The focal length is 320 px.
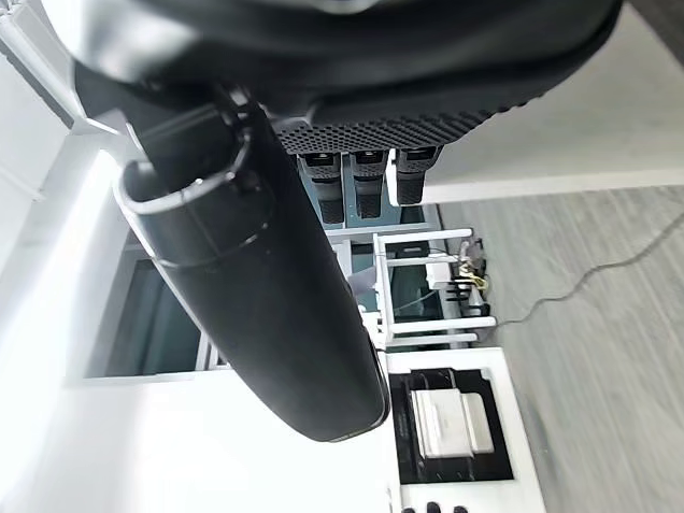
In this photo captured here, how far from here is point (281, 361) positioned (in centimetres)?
6.8

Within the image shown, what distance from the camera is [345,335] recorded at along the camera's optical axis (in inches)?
2.82

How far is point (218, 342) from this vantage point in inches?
2.64

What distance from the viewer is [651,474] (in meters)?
0.95

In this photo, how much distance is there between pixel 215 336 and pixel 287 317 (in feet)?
0.05

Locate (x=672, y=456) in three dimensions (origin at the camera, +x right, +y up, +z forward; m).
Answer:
(0.936, -0.566, 0.884)

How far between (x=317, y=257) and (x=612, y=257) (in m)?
1.35

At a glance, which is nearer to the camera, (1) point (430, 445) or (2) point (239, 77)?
(2) point (239, 77)

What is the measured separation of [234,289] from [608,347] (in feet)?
4.75

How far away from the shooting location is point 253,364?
0.07 m

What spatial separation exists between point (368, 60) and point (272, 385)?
65 mm

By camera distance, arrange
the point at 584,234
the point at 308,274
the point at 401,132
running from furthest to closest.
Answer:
the point at 584,234
the point at 401,132
the point at 308,274

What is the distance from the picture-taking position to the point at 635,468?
3.344 ft

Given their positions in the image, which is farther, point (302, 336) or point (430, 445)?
point (430, 445)

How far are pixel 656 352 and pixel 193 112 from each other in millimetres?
1320

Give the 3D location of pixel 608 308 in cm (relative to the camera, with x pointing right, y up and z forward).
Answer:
(91.2, -17.7, 111.1)

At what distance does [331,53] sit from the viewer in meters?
0.05

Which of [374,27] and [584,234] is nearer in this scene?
[374,27]

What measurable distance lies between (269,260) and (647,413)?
4.577 ft

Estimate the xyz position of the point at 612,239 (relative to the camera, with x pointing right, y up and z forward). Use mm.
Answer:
(888, 57, 1071)

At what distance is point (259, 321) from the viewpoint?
6.3 centimetres

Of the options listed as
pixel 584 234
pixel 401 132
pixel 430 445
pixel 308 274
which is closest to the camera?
pixel 308 274

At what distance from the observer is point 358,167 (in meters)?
0.15
